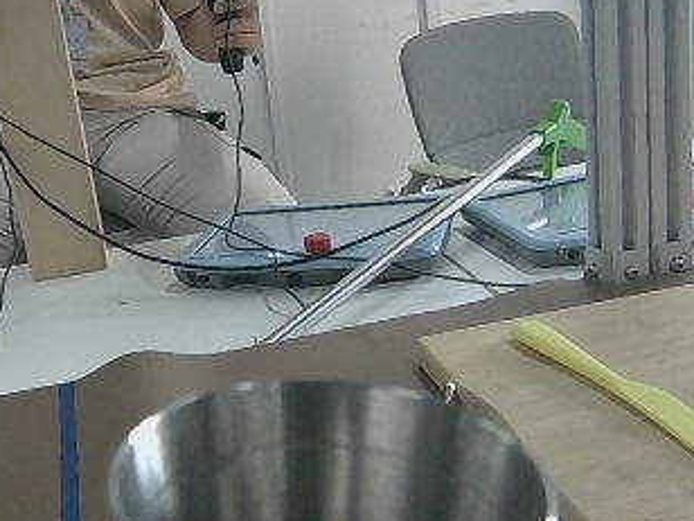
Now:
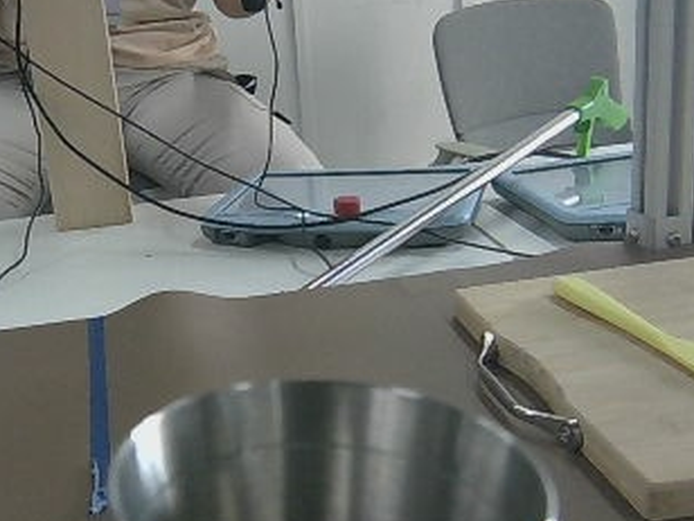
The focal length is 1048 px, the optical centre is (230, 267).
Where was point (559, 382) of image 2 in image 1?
[518, 434]
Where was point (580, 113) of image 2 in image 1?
[544, 137]
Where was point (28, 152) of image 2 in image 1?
[1, 201]
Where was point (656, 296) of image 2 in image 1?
[613, 336]
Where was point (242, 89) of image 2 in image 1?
[211, 125]
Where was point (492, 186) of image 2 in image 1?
[460, 214]
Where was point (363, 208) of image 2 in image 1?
[334, 245]
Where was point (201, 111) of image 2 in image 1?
[171, 152]
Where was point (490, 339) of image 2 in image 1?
[452, 389]
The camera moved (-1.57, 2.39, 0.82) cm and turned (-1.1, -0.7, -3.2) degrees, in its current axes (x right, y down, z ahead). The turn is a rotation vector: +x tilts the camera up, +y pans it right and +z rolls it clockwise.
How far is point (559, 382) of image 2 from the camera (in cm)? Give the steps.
Same point in image 1: (518, 434)
Lens distortion: small
Corrected for the turn = (518, 434) rotated by (1.1, 0.7, 3.2) degrees = (522, 430)
Shift in y = 430 − 382 = 48 px
Pixels from centre = 430 − 267 = 163 px
Depth = (focal length × move down − pixels from centre × move ahead) / shift = (1048 × 2.39 − 163 × 0.82) / 48 = (2504.72 − 133.66) / 48 = 2371.06 / 48 = 49.4 cm
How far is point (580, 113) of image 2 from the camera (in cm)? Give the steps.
Same point in image 1: (544, 137)
Lens distortion: small
Corrected for the turn = (544, 137) rotated by (1.1, 0.7, 3.2) degrees = (566, 134)
Shift in y = 134 − 113 = 21 px
Pixels from centre = 134 − 267 = -133 px
Depth = (focal length × move down − pixels from centre × move ahead) / shift = (1048 × 2.39 − (-133) × 0.82) / 21 = (2504.72 − (-109.06)) / 21 = 2613.78 / 21 = 124.5 cm
